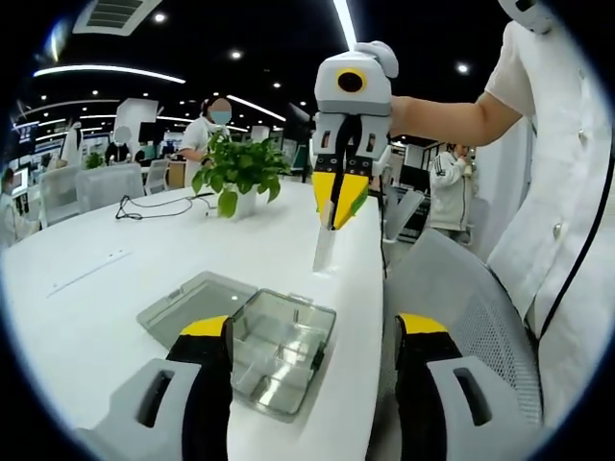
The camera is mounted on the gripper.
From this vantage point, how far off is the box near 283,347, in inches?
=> 9
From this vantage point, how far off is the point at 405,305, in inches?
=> 12
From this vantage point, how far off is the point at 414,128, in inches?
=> 10
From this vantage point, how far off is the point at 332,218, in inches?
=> 6
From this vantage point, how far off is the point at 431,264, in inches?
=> 12
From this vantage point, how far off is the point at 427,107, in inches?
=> 9
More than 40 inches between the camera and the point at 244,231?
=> no
